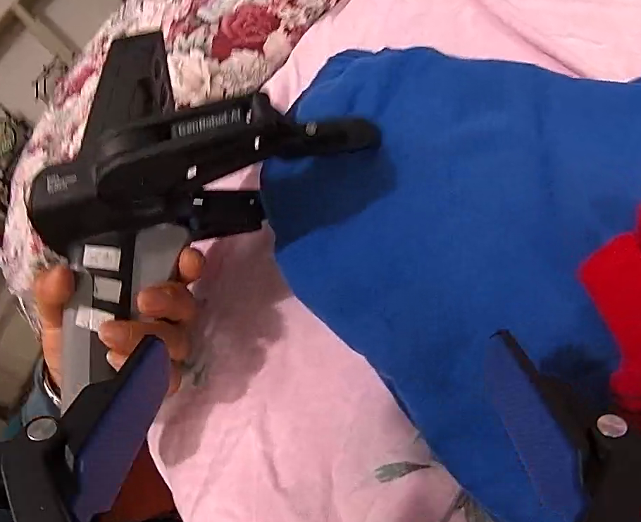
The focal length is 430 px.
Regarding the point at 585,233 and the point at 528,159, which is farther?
the point at 528,159

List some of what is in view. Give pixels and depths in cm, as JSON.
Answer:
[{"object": "blue pants", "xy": [511, 199], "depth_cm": 16.2}]

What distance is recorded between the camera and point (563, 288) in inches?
5.44

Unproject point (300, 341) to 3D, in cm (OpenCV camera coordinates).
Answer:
(-1.0, 4.1, 21.7)

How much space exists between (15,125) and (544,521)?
94.00 inches

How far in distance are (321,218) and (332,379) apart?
7.6 centimetres

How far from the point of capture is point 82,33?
1777 millimetres

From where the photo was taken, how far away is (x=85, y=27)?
1.77 m

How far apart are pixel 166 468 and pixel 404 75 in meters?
0.25

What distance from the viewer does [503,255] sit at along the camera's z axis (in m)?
0.16

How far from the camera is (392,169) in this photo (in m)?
0.20

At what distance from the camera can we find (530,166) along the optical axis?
0.529 ft

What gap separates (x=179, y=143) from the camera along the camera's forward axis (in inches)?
6.01

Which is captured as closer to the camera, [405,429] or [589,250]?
[589,250]

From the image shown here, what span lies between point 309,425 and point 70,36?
7.747ft

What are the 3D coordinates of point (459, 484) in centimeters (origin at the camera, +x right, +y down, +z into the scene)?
(4.8, 8.1, 13.4)

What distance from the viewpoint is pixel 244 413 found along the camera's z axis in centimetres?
20.6

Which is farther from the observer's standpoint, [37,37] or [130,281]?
[37,37]
